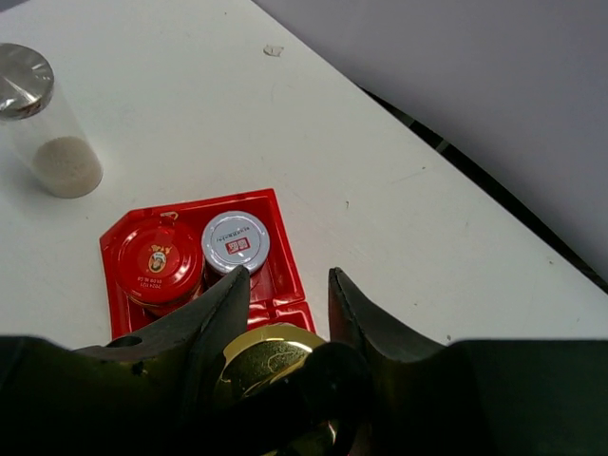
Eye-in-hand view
Estimate, in the real 3D scene, the distance from the white-capped jar at (236, 241) to the red-lidded jar at (158, 257). Answer: 3.0 inches.
The red-lidded jar at (158, 257): more than 5 inches from the lens or not? (Y/N) Answer: Y.
which is deeper the gold-topped bottle at (272, 366) or the white-capped jar at (236, 241) Answer: The white-capped jar.
How far into the scene is the spot at pixel (429, 137), counting from the camera? Answer: 22.8 inches.
If I drew a straight line from the spot at pixel (94, 102) to the gold-topped bottle at (272, 366), how long would it be? Answer: 19.1 inches.
Tell me how far it is between the spot at pixel (429, 137) and the spot at pixel (166, 259). Answer: 18.1 inches.
Which has more distance from the camera: the spot at pixel (94, 102) or the spot at pixel (166, 259)? Answer: The spot at pixel (94, 102).
